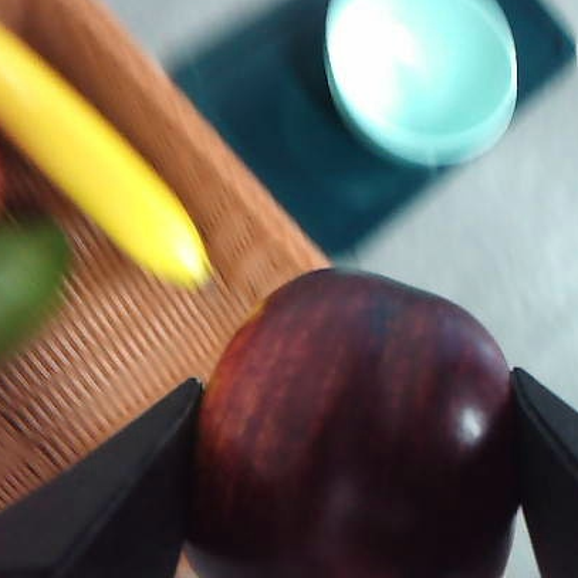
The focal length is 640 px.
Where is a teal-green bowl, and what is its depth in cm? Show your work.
Position in the image: (421, 56)
Edges: (325, 57), (514, 57)
Size in the image = 514 − 325 = 189 px
True size ≈ 11.8 cm
Depth = focal length × true size ÷ size in the image = 640 × 11.8 ÷ 189 = 40.0 cm
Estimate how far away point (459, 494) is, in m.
0.093
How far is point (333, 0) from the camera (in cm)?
43.2
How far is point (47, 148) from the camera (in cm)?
31.5
